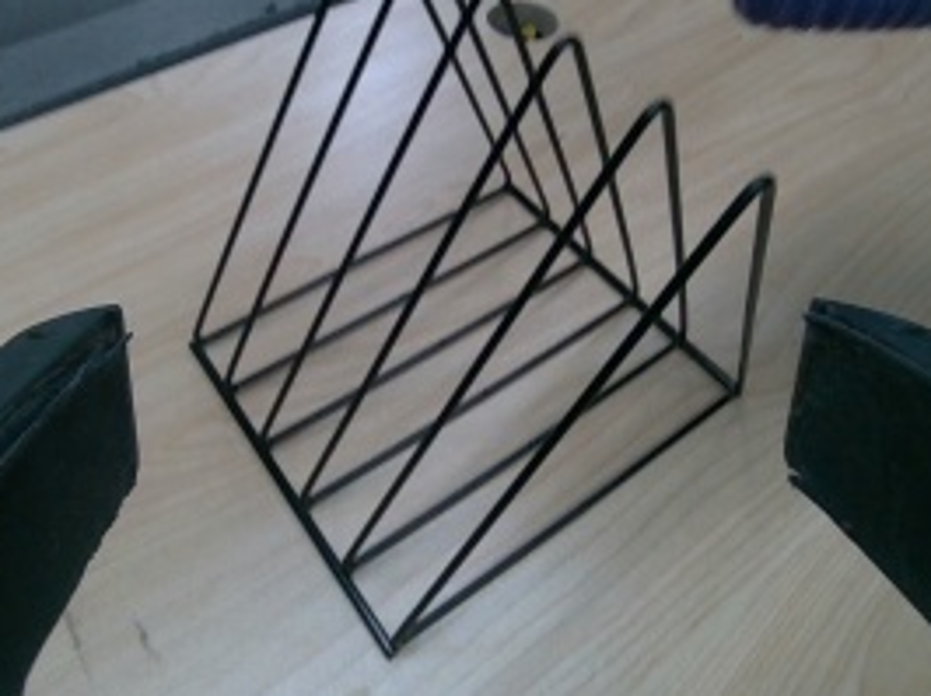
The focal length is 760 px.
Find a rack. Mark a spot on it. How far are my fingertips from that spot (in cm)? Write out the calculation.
Where the fingertips would meet: pixel (447, 344), depth: about 11.4 cm
Rack: pixel (449, 306), depth: about 36.4 cm
Ahead = object depth - fingertip depth = 36.4 - 11.4 = 25.0 cm
Right of the fingertips: about 2.3 cm
Down from the fingertips: about -0.2 cm
Total distance = sqrt(ahead^2 + right^2 + down^2) = sqrt(25.0^2 + 2.3^2 + (-0.2)^2) = 25.1 cm
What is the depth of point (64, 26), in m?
1.501
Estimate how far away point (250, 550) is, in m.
0.292
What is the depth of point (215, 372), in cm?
33.5
